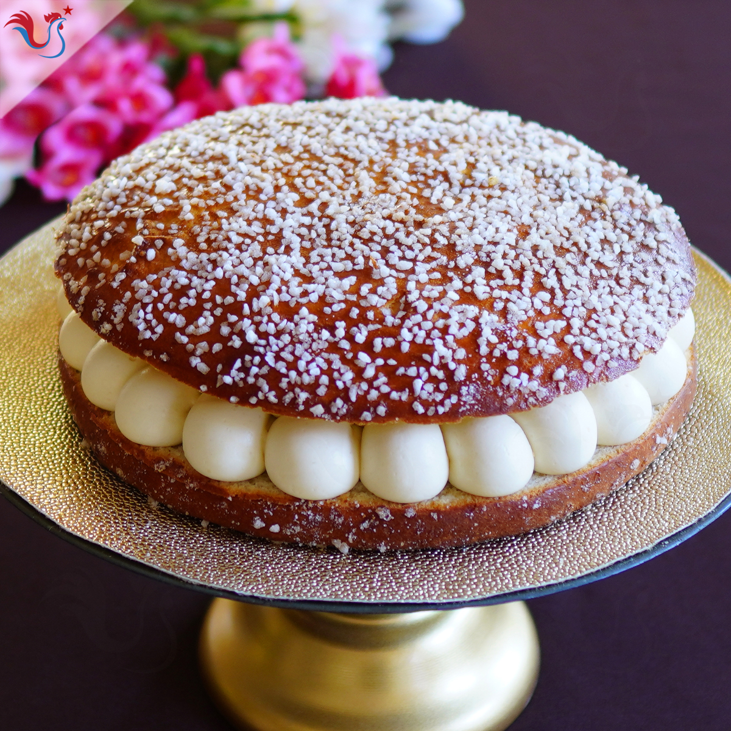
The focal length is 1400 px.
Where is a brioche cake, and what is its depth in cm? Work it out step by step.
Pixel: (376, 321)
Edge pixels: (60, 308), (691, 335)
Apparent size = √((691 - 60)² + (335 - 308)²) = 632 px
Actual size ≈ 22.0 cm
Distance = focal length × actual size / apparent size = 1400 × 22.0 / 632 = 48.7 cm
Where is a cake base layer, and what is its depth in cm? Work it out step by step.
Pixel: (361, 503)
Edge pixels: (98, 459), (637, 472)
Apparent size = √((637 - 98)² + (472 - 459)²) = 539 px
Actual size ≈ 18.8 cm
Distance = focal length × actual size / apparent size = 1400 × 18.8 / 539 = 48.8 cm
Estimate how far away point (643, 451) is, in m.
0.506
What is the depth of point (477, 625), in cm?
59.8
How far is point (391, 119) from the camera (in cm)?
56.5
